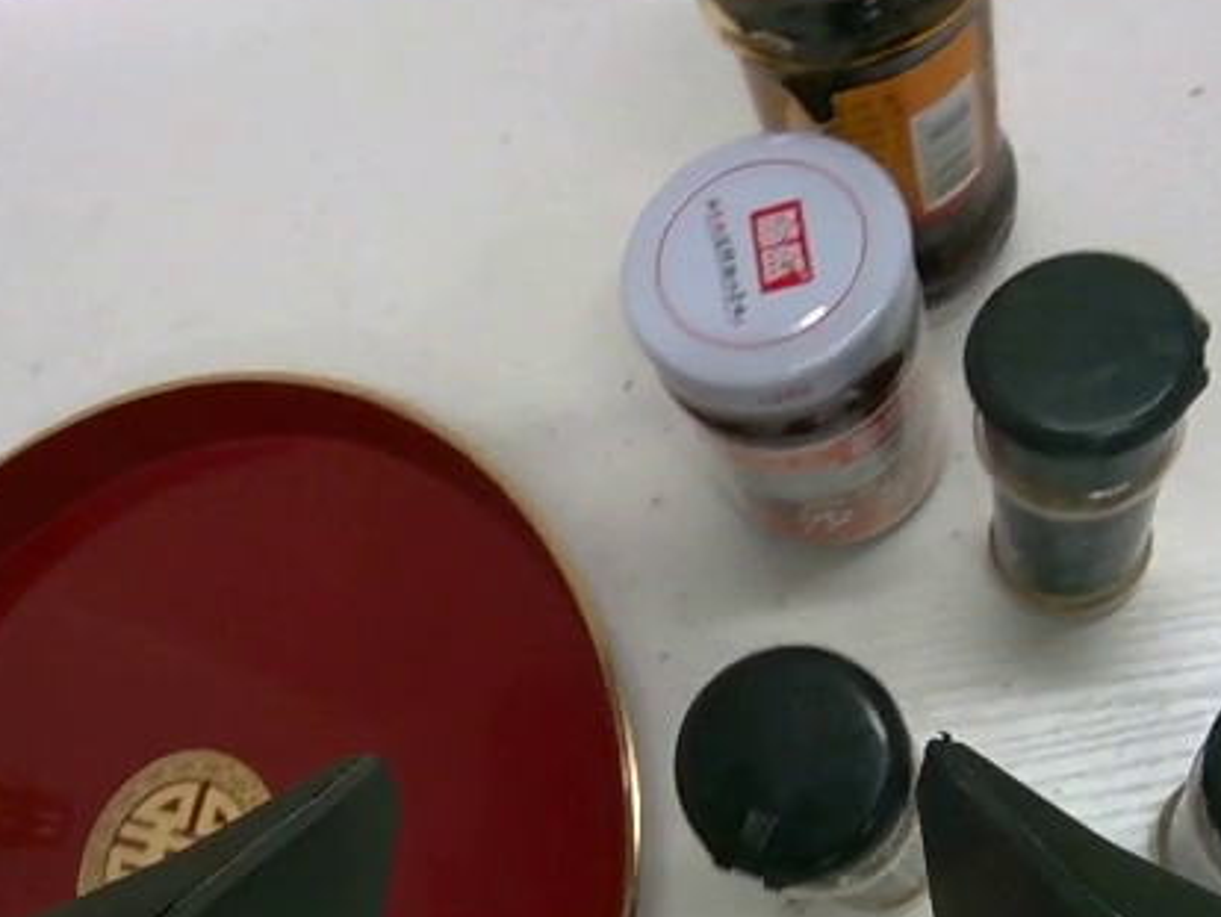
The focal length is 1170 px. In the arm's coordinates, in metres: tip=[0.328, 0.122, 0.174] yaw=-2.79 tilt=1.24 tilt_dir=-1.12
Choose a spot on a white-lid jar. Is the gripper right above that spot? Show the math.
White-lid jar: pixel (768, 275)
Where the gripper would land: (749, 839)
Offset right in the image ~ 0.006 m
Offset up in the image ~ 0.115 m
Image right, in the arm's axes = (cos(yaw), sin(yaw)) = (cos(-2.79), sin(-2.79)) = (-0.939, -0.344)
Image up, in the arm's axes = (-sin(yaw), cos(yaw)) = (0.344, -0.939)
Move = offset right * image right + offset up * image up = 0.006 * (-0.939, -0.344) + 0.115 * (0.344, -0.939) = (0.034, -0.110) m
Target = tip + move = (0.328, 0.122) + (0.034, -0.110) = (0.362, 0.012) m
Distance to move = sqrt(0.034**2 + (-0.110)**2) = 0.115 m
Lined up (within 0.02 m)? 0.115 >= 0.02, so no
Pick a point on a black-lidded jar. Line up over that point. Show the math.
Black-lidded jar: pixel (794, 762)
Where the gripper would land: (749, 839)
Offset right in the image ~ 0.008 m
Offset up in the image ~ 0.012 m
Image right, in the arm's axes = (cos(yaw), sin(yaw)) = (cos(-2.79), sin(-2.79)) = (-0.939, -0.344)
Image up, in the arm's axes = (-sin(yaw), cos(yaw)) = (0.344, -0.939)
Move = offset right * image right + offset up * image up = 0.008 * (-0.939, -0.344) + 0.012 * (0.344, -0.939) = (-0.003, -0.014) m
Target = tip + move = (0.328, 0.122) + (-0.003, -0.014) = (0.325, 0.108) m
Distance to move = sqrt((-0.003)**2 + (-0.014)**2) = 0.014 m
Lined up before the move (within 0.02 m)? 0.014 < 0.02, so yes
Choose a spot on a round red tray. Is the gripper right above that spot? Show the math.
Round red tray: pixel (231, 585)
Where the gripper would land: (749, 839)
Offset right in the image ~ -0.189 m
Offset up in the image ~ 0.108 m
Image right, in the arm's axes = (cos(yaw), sin(yaw)) = (cos(-2.79), sin(-2.79)) = (-0.939, -0.344)
Image up, in the arm's axes = (-sin(yaw), cos(yaw)) = (0.344, -0.939)
Move = offset right * image right + offset up * image up = -0.189 * (-0.939, -0.344) + 0.108 * (0.344, -0.939) = (0.215, -0.036) m
Target = tip + move = (0.328, 0.122) + (0.215, -0.036) = (0.543, 0.086) m
Distance to move = sqrt(0.215**2 + (-0.036)**2) = 0.218 m
Lined up (within 0.02 m)? 0.218 >= 0.02, so no
